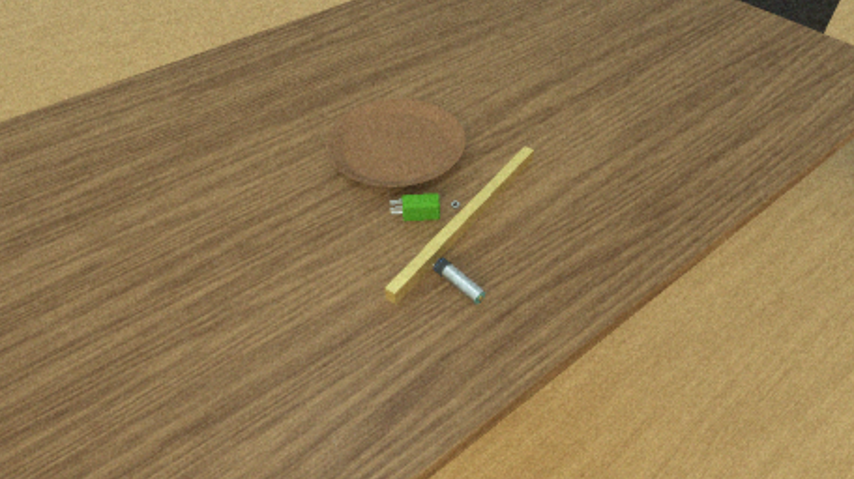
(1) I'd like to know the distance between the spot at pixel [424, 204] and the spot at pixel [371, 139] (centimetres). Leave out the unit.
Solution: 17.7
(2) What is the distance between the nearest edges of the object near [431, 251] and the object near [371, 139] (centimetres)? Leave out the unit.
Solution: 5.9
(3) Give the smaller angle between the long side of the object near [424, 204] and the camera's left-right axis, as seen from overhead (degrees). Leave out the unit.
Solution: 3
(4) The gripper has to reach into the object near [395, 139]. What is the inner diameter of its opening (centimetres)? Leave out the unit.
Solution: 19.0
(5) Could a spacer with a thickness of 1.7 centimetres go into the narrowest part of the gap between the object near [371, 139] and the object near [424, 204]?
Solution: yes
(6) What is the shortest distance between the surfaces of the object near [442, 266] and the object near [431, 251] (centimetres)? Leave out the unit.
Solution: 0.7
